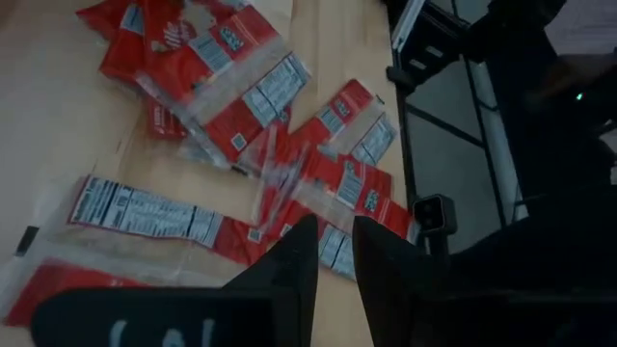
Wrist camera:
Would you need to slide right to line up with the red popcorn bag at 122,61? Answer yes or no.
no
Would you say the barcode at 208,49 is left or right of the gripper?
left
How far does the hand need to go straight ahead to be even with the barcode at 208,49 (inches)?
~8.0 in
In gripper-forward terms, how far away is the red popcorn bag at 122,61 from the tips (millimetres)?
~189 mm
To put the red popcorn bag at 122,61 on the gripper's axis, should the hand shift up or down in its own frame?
up
